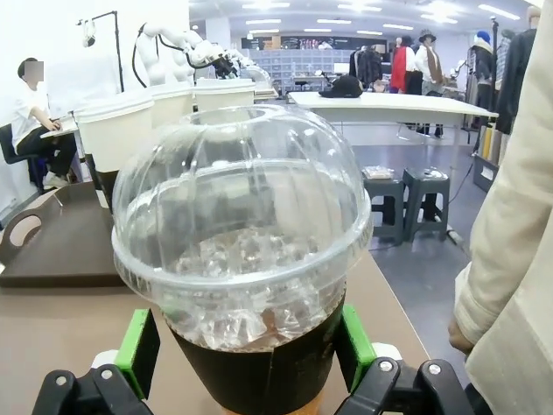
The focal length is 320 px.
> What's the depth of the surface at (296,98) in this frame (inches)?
65.4 inches
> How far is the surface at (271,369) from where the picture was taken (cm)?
9.6 centimeters
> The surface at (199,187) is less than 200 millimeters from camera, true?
Yes
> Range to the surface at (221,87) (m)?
0.393 meters
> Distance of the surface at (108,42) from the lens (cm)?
194.2 centimeters
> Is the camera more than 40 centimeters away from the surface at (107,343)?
No
